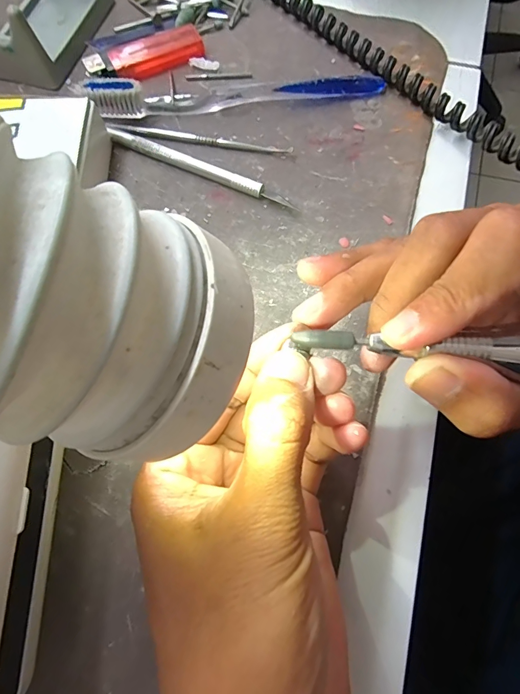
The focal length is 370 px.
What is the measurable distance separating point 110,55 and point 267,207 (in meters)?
0.155

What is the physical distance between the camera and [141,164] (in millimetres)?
232

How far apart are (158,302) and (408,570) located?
161mm

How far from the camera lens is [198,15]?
27.1 centimetres

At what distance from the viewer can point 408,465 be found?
0.175 m

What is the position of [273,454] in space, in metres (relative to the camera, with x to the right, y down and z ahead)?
(0.004, 0.029, 0.102)

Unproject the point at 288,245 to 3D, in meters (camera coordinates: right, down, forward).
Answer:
(0.016, -0.058, 0.211)

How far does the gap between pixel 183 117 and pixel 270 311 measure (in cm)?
15.0

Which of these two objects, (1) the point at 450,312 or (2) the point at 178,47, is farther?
(2) the point at 178,47

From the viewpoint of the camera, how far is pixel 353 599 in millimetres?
158

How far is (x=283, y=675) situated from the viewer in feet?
0.283

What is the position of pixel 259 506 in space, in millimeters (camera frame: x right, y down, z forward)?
(0, 42, 98)

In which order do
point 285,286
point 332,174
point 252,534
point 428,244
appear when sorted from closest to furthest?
1. point 252,534
2. point 428,244
3. point 285,286
4. point 332,174

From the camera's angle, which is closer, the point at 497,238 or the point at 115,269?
the point at 115,269

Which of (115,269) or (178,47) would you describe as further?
(178,47)

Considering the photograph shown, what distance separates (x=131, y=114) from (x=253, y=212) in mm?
104

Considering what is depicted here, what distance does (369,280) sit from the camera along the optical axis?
132 mm

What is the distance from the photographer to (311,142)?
0.234 metres

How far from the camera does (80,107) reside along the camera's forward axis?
0.205 meters

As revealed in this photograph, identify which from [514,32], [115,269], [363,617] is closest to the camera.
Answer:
[115,269]

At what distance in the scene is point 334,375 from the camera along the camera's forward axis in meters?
0.121

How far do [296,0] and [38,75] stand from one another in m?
0.185

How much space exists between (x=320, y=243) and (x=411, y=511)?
0.144 metres
